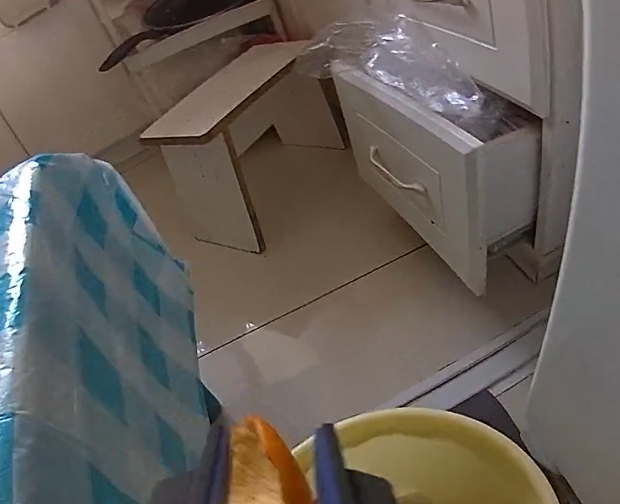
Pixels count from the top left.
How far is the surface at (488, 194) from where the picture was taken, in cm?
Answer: 48.8 centimetres
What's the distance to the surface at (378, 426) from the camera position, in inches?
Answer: 12.2 inches
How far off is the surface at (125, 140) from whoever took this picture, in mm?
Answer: 1258 millimetres
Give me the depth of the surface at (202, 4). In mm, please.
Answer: 979 millimetres
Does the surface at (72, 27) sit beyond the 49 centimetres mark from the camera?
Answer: yes
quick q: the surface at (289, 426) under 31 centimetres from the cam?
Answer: no
